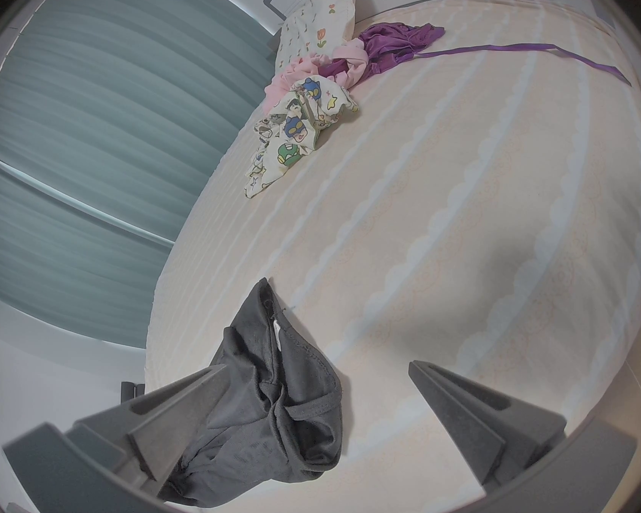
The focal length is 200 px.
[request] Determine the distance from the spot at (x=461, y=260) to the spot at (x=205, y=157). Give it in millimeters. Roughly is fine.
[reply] Around 1639 millimetres.
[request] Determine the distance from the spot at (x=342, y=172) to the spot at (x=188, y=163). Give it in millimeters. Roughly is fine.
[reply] Around 1491 millimetres.
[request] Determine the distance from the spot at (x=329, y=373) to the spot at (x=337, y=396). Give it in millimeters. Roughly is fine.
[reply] Around 21 millimetres.
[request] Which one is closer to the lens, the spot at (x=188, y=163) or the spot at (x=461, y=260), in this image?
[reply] It looks like the spot at (x=461, y=260) is nearer.
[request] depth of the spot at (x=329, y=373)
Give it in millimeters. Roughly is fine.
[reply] Maybe 150 millimetres.
